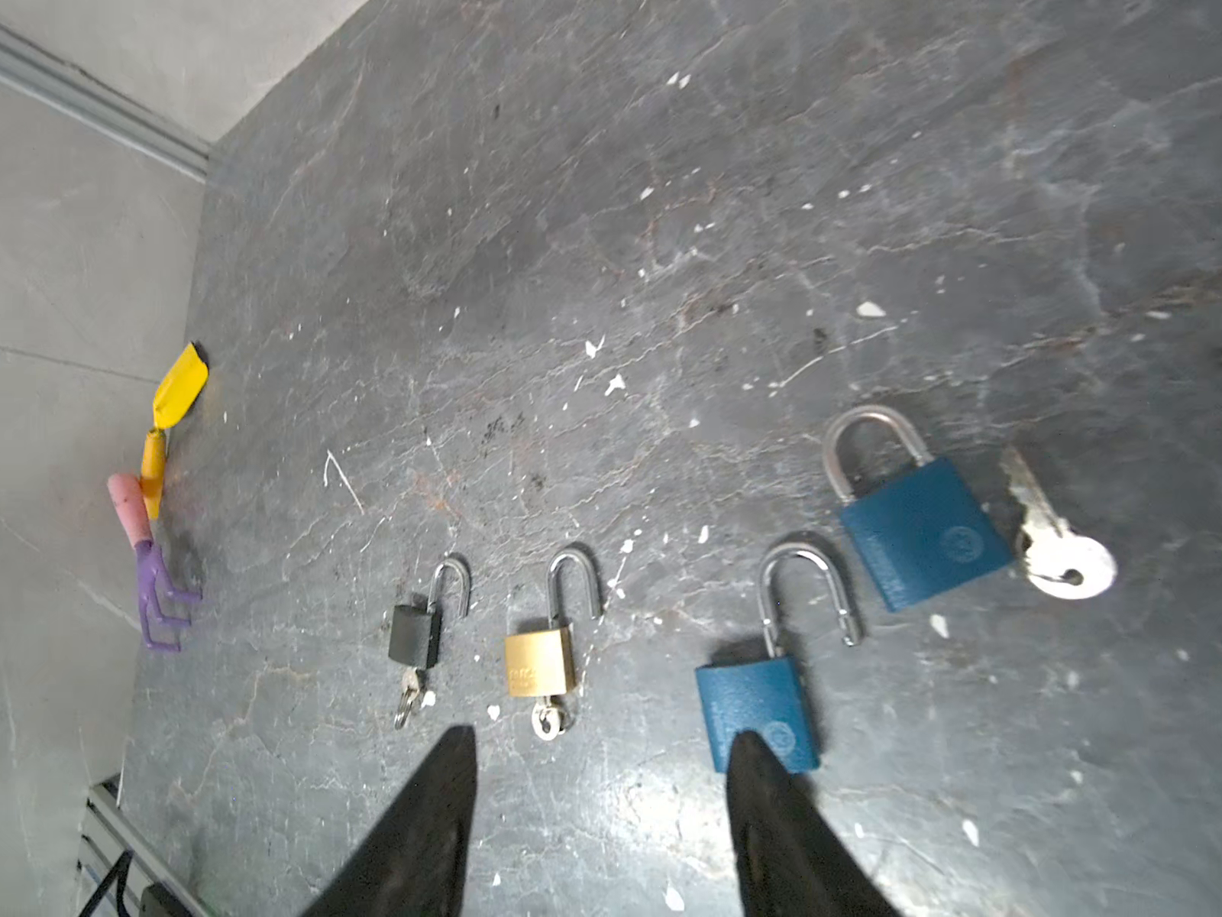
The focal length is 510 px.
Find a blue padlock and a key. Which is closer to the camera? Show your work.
Blue padlock: pixel (749, 695), depth ≈ 18.3 cm
Key: pixel (413, 682), depth ≈ 29.3 cm
Compare the depths: 18.3 < 29.3
Closer: blue padlock
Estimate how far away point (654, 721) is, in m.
0.217
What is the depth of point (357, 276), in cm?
39.5
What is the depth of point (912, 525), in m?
0.163
